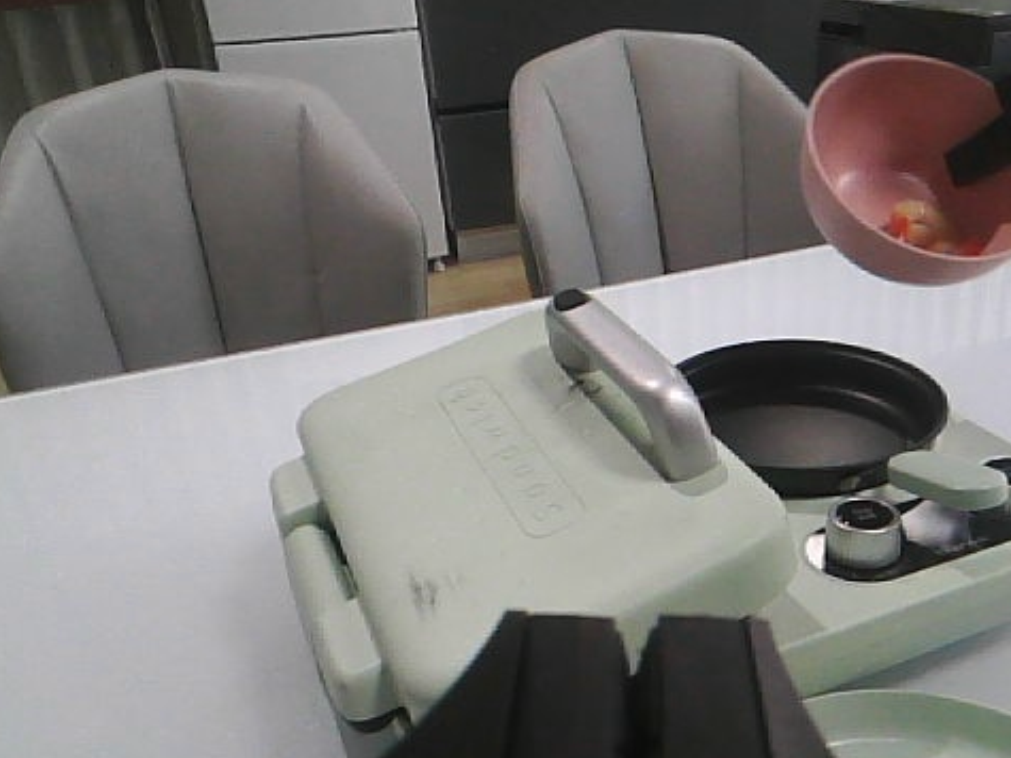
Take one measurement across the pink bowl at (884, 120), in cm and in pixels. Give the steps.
Actual size ≈ 12.6 cm
Edge pixels: (832, 74), (997, 263)
Size in the image = √((997 − 832)² + (263 − 74)²) = 251 px
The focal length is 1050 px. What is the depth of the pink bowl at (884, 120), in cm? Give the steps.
Depth = focal length × actual size ÷ size in the image = 1050 × 12.6 ÷ 251 = 52.7 cm
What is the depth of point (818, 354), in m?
0.65
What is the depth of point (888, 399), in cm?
61.9
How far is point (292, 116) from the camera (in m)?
1.25
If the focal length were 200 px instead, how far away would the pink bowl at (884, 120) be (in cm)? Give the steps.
Depth = focal length × actual size ÷ size in the image = 200 × 12.6 ÷ 251 = 10.0 cm
